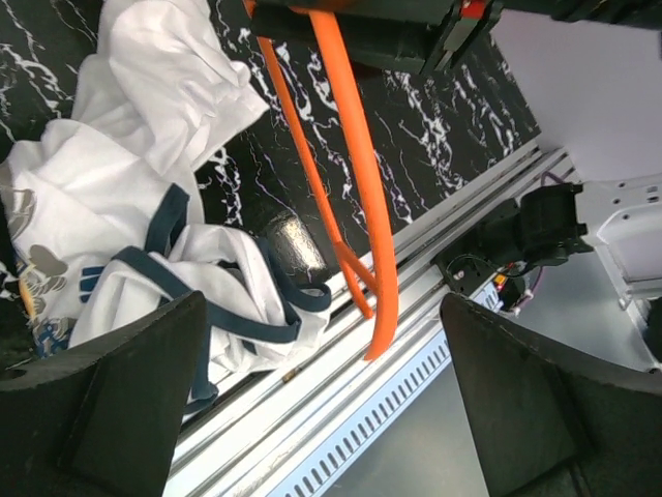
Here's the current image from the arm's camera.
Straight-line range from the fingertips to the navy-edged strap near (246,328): 20cm.
